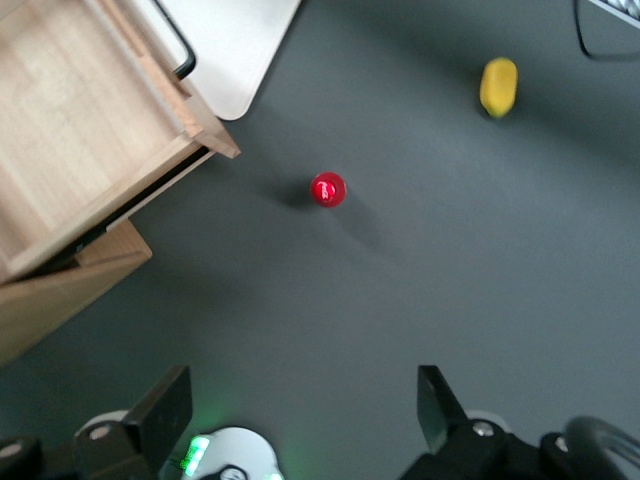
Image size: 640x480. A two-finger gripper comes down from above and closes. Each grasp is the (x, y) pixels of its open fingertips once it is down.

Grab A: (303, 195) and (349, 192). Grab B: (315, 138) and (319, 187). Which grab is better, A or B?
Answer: A

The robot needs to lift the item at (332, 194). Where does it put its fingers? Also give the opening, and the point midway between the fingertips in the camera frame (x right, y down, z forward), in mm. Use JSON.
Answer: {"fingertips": [[326, 174], [328, 213]], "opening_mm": 53, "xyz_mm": [4, -62, 520]}

